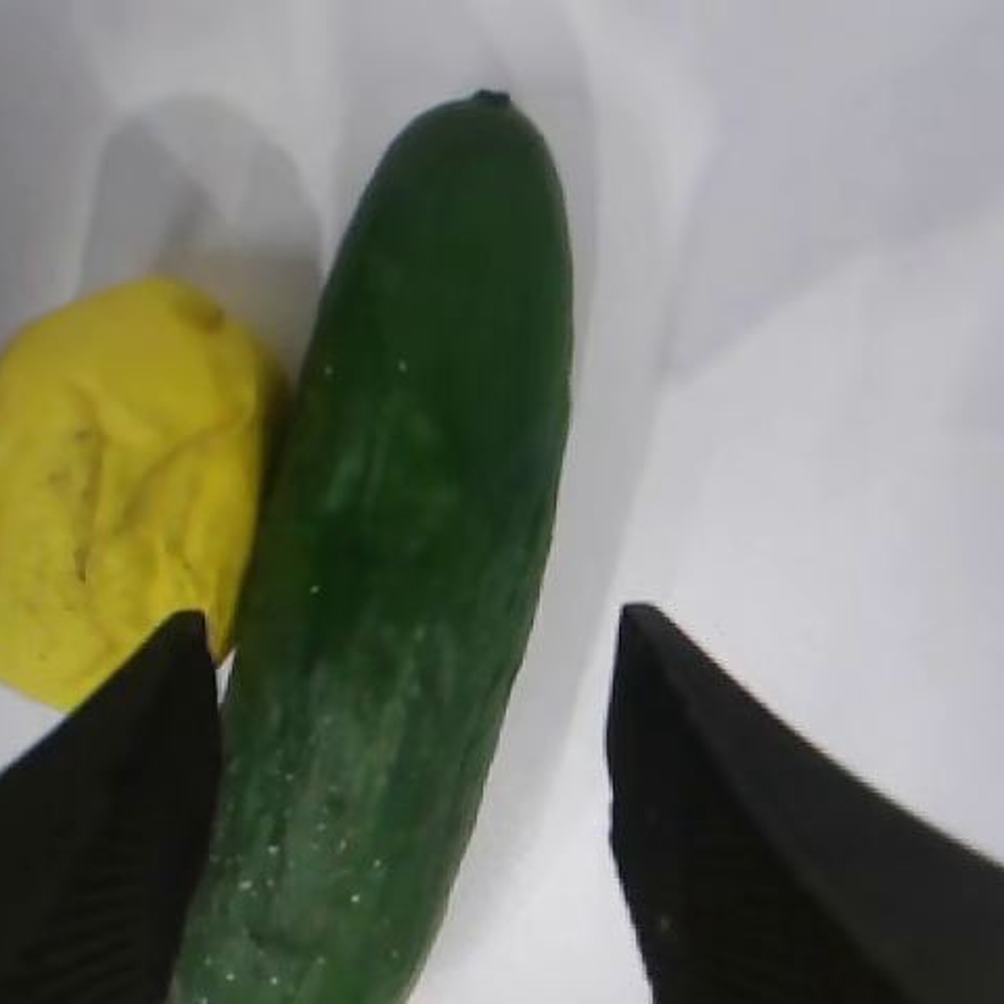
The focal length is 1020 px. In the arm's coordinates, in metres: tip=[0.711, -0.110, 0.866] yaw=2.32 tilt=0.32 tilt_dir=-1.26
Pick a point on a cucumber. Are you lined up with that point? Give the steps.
Cucumber: at (406, 521)
Where the gripper would land: (469, 565)
Offset right in the image ≈ -0.009 m
Offset up in the image ≈ 0.007 m
Image right, in the arm's axes = (cos(yaw), sin(yaw)) = (cos(2.32), sin(2.32)) = (-0.681, 0.732)
Image up, in the arm's axes = (-sin(yaw), cos(yaw)) = (-0.732, -0.681)
Move = offset right × image right + offset up × image up = -0.009 × (-0.681, 0.732) + 0.007 × (-0.732, -0.681) = (0.001, -0.011) m
Target = tip + move = (0.711, -0.110) + (0.001, -0.011) = (0.712, -0.121) m
Length of the move = √(0.001² + (-0.011)²) = 0.011 m
Lined up (within 0.02 m)? 0.011 < 0.02, so yes
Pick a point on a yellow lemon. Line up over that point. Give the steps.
Yellow lemon: at (132, 402)
Where the gripper would land: (469, 565)
Offset right in the image ≈ -0.056 m
Offset up in the image ≈ 0.021 m
Image right, in the arm's axes = (cos(yaw), sin(yaw)) = (cos(2.32), sin(2.32)) = (-0.681, 0.732)
Image up, in the arm's axes = (-sin(yaw), cos(yaw)) = (-0.732, -0.681)
Move = offset right × image right + offset up × image up = -0.056 × (-0.681, 0.732) + 0.021 × (-0.732, -0.681) = (0.023, -0.055) m
Target = tip + move = (0.711, -0.110) + (0.023, -0.055) = (0.734, -0.165) m
Length of the move = √(0.023² + (-0.055)²) = 0.060 m
Lined up before moving (within 0.02 m)? 0.060 ≥ 0.02, so no
